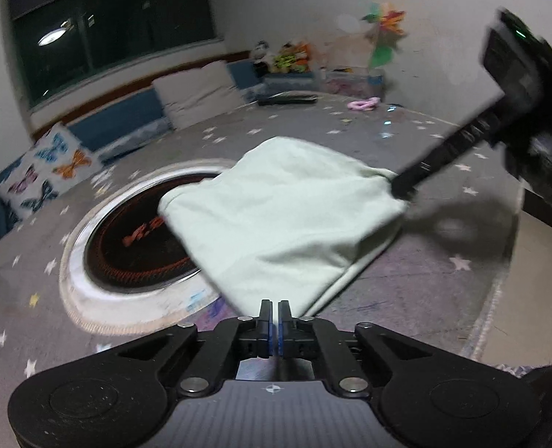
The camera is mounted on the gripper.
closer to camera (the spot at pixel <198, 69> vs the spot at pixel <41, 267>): spot at pixel <41, 267>
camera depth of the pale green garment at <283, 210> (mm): 248
